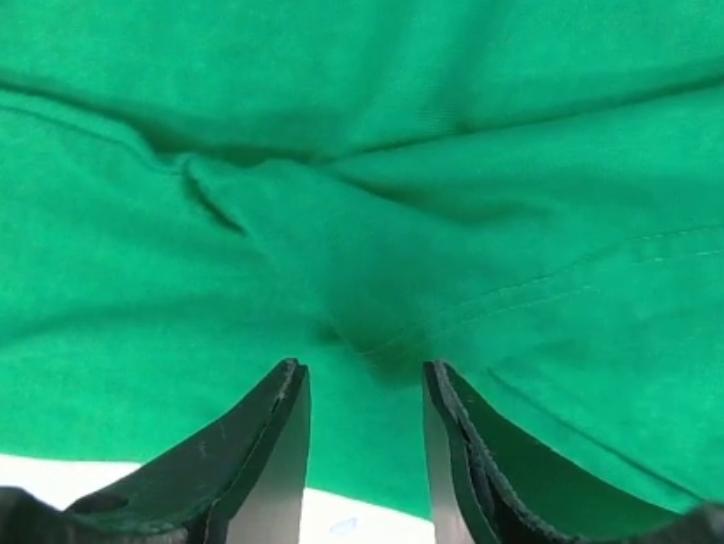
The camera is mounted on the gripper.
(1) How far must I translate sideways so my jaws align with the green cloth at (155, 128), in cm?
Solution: left: 4.5
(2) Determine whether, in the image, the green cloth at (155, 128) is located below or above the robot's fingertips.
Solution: above
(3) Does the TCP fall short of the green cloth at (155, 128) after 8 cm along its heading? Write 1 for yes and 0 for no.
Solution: 0
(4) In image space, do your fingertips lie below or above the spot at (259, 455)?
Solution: above
